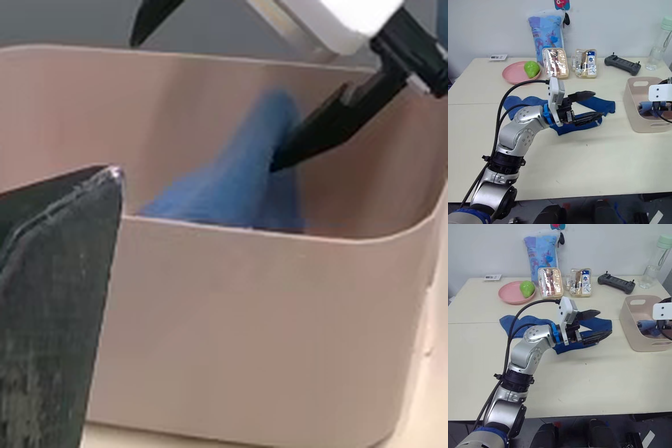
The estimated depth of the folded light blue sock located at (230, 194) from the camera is 35.7 cm.
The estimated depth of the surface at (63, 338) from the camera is 8.5 cm.
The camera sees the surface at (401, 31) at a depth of 29.0 cm.
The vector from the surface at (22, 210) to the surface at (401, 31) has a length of 22.7 cm.
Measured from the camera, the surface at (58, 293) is 8.4 cm away.
